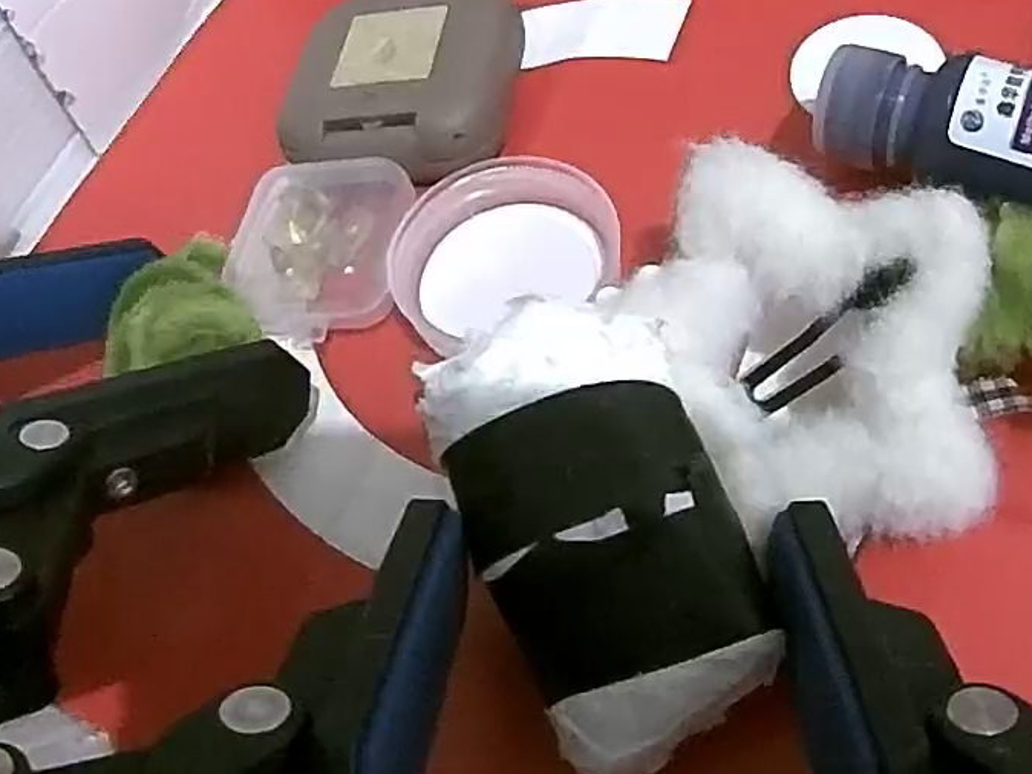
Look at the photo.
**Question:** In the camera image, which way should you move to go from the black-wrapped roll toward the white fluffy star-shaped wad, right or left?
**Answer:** Right.

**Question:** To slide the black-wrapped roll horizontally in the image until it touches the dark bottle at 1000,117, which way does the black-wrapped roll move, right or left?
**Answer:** Right.

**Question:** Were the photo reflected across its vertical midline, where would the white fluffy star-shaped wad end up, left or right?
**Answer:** Left.

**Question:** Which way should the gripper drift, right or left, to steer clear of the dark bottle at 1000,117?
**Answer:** Left.

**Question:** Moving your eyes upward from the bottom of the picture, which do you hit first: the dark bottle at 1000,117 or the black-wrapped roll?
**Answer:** The black-wrapped roll.

